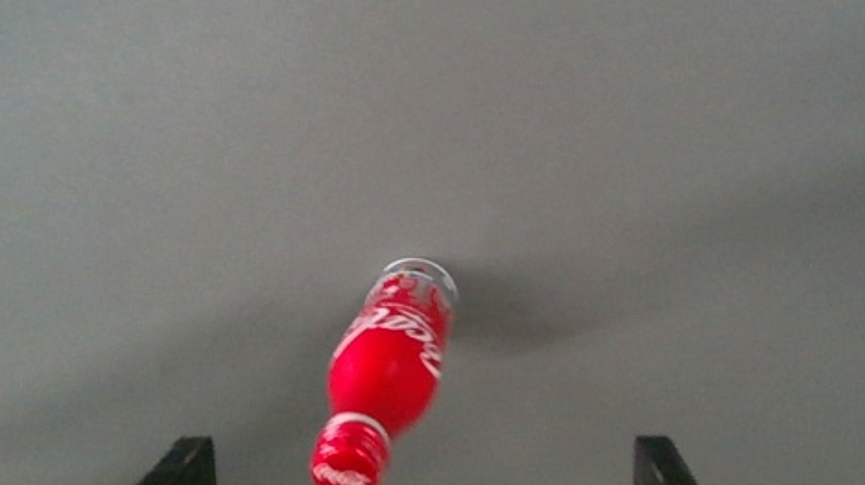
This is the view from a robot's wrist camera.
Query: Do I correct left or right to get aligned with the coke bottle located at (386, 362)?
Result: From what I can see, left.
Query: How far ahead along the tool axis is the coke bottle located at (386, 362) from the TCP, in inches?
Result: 6.1 inches.
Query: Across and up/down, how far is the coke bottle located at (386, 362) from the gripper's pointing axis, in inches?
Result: Move 1.0 inches to the left and 1.4 inches down.
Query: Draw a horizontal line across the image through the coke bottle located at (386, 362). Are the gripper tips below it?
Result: Yes.
